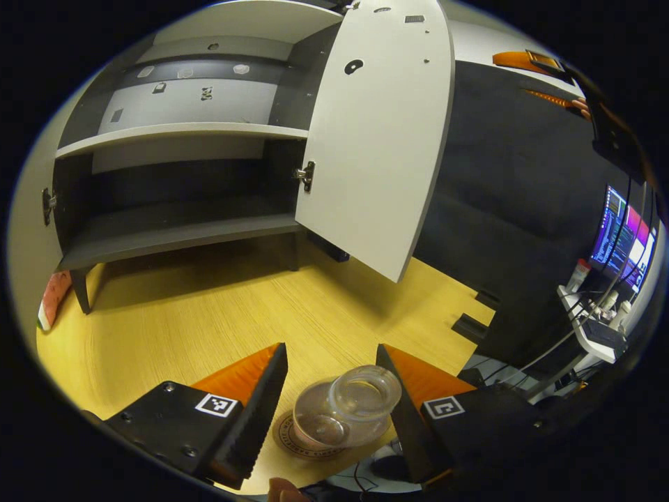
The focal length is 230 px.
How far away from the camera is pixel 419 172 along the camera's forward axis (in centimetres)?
21.4

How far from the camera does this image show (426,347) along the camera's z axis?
32.4cm

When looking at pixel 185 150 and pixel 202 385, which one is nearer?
pixel 202 385

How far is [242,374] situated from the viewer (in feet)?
0.314

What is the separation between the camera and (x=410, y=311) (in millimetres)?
412

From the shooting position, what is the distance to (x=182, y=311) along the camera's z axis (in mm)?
302

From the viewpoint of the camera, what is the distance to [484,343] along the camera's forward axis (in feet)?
3.391

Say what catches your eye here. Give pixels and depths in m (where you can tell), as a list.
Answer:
- lit screen (621,237)
- yellow wooden desk (196,328): 0.281 m

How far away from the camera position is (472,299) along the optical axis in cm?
48.2

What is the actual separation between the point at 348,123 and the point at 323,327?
1.167 feet

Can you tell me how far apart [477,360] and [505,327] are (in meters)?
0.351

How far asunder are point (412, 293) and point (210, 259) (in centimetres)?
46.8

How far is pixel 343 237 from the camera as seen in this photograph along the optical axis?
320 mm

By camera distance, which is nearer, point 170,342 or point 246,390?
point 246,390

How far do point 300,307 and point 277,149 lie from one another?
1.286 feet

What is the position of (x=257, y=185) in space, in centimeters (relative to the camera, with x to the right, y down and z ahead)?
(-21.0, -20.4, 55.9)

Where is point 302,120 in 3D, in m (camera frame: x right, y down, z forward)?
(-0.063, -0.297, 0.372)

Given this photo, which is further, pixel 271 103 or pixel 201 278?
pixel 271 103
